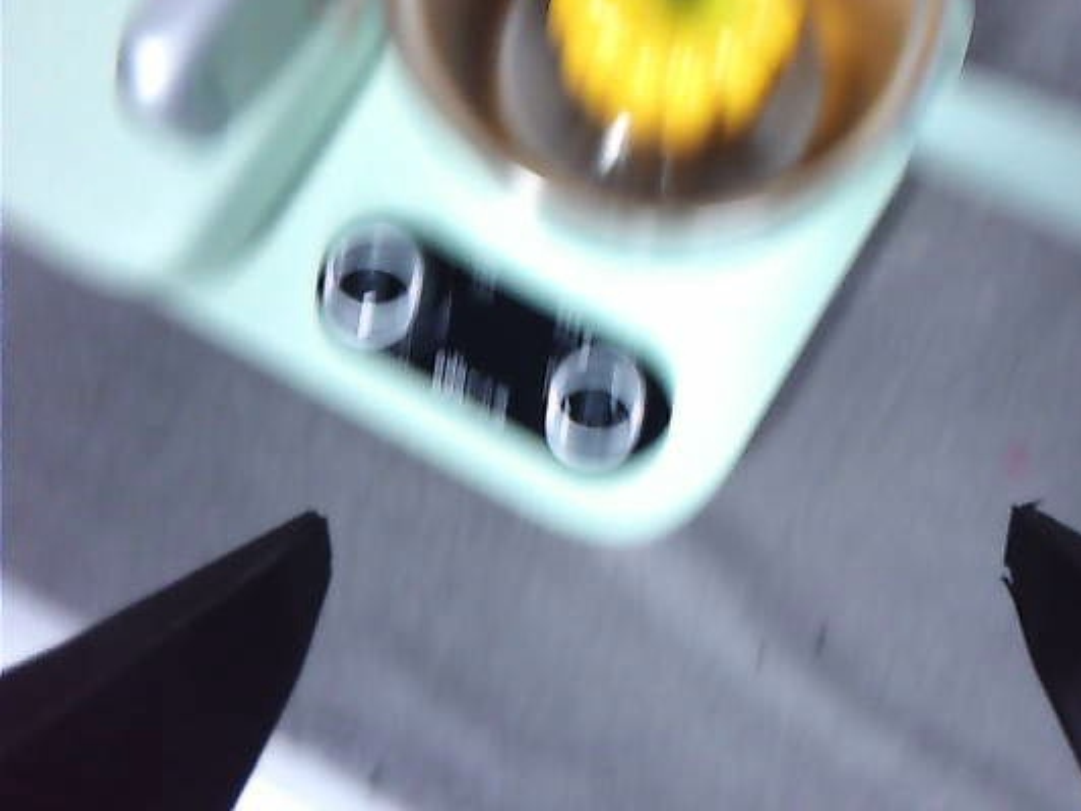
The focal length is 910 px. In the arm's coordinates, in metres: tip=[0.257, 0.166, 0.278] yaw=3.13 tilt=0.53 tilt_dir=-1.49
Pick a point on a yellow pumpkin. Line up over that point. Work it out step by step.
Yellow pumpkin: at (675, 11)
Spot straight below the gripper: (691, 493)
Gap right in the picture ≈ -0.006 m
Gap up in the picture ≈ 0.147 m
Picture right, in the arm's axes = (cos(yaw), sin(yaw)) = (cos(3.13), sin(3.13)) = (-1.000, 0.012)
Picture up, in the arm's axes = (-sin(yaw), cos(yaw)) = (-0.012, -1.000)
Move = gap right * picture right + gap up * picture up = -0.006 * (-1.000, 0.012) + 0.147 * (-0.012, -1.000) = (0.004, -0.147) m
New position = tip + move = (0.257, 0.166) + (0.004, -0.147) = (0.261, 0.019) m
Distance to move = sqrt(0.004^2 + (-0.147)^2) = 0.147 m
Lined up already (within 0.02 m)? 0.147 >= 0.02, so no
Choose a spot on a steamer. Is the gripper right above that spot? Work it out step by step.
Steamer: at (927, 82)
Spot straight below the gripper: (691, 493)
Gap right in the picture ≈ 0.063 m
Gap up in the picture ≈ 0.112 m
Picture right, in the arm's axes = (cos(yaw), sin(yaw)) = (cos(3.13), sin(3.13)) = (-1.000, 0.012)
Picture up, in the arm's axes = (-sin(yaw), cos(yaw)) = (-0.012, -1.000)
Move = gap right * picture right + gap up * picture up = 0.063 * (-1.000, 0.012) + 0.112 * (-0.012, -1.000) = (-0.064, -0.111) m
New position = tip + move = (0.257, 0.166) + (-0.064, -0.111) = (0.193, 0.055) m
Distance to move = sqrt((-0.064)^2 + (-0.111)^2) = 0.128 m
Lined up (within 0.02 m)? 0.128 >= 0.02, so no
